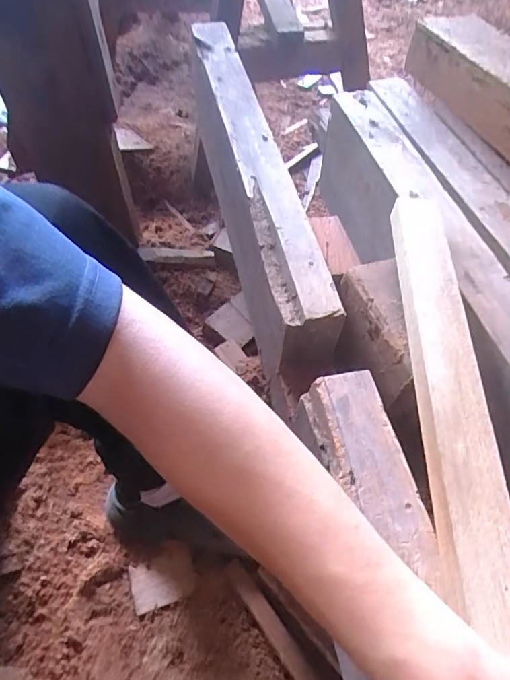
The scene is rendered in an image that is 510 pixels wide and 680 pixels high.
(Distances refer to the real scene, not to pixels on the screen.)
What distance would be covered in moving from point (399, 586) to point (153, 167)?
1.226 metres

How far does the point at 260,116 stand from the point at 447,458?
452 millimetres

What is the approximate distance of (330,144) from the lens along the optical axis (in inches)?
24.50

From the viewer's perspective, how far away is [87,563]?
0.645 m

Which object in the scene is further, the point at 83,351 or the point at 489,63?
the point at 489,63

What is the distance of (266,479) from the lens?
230 mm

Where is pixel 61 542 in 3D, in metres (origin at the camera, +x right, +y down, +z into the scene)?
(-0.267, 0.280, 0.660)

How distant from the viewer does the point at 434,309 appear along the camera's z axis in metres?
0.360

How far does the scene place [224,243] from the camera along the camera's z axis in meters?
1.050

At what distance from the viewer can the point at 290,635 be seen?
577mm

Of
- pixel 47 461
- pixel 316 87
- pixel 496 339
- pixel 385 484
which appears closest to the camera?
pixel 385 484

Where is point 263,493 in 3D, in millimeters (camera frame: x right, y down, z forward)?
(4, 74, 229)

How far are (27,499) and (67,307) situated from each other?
0.570 m

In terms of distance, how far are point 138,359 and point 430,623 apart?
18.4 cm

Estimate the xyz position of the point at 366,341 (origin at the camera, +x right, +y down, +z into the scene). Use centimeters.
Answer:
(9.9, 0.1, 42.6)

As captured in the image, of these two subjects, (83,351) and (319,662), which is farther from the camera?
(319,662)

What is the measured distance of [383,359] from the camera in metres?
0.404

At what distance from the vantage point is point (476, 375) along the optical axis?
0.335 metres

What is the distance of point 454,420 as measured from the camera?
31.3cm

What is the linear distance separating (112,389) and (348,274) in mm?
255

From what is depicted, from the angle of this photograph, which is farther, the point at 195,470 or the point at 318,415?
the point at 318,415

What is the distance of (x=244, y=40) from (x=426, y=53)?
20.89 inches

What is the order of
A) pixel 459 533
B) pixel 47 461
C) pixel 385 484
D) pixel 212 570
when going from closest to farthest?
1. pixel 459 533
2. pixel 385 484
3. pixel 212 570
4. pixel 47 461
